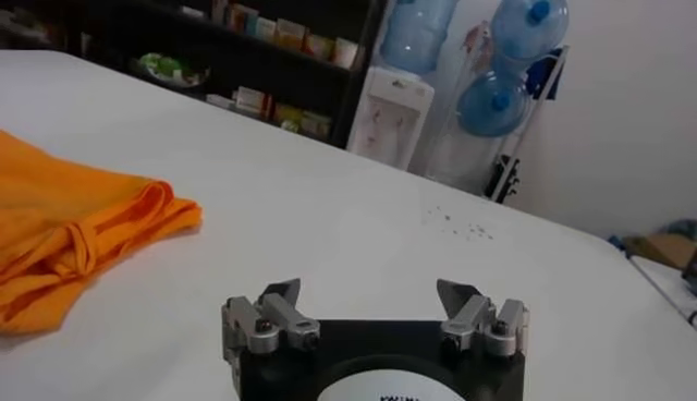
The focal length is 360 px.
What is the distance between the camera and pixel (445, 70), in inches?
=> 70.4 inches from the camera.
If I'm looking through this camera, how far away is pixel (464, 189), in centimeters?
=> Approximately 202.6 centimeters.
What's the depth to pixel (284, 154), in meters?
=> I'd estimate 0.604 meters.
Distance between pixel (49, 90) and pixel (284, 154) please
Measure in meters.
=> They're about 0.382 meters apart.
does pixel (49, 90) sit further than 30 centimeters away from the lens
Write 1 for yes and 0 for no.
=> 1
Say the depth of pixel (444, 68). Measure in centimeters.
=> Approximately 178.3 centimeters.
